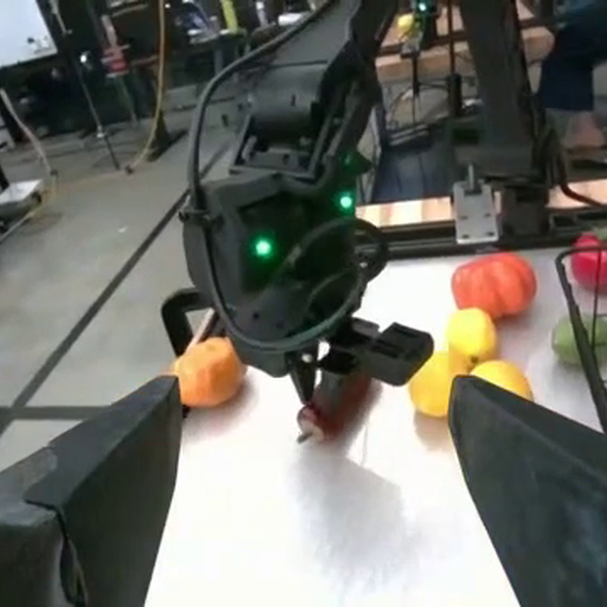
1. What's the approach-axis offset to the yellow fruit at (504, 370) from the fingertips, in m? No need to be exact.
Roughly 0.31 meters.
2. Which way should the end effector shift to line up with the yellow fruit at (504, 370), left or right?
The answer is right.
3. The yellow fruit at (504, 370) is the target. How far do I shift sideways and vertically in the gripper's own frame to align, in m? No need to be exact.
Go 0.19 meters to the right and 0.15 meters down.
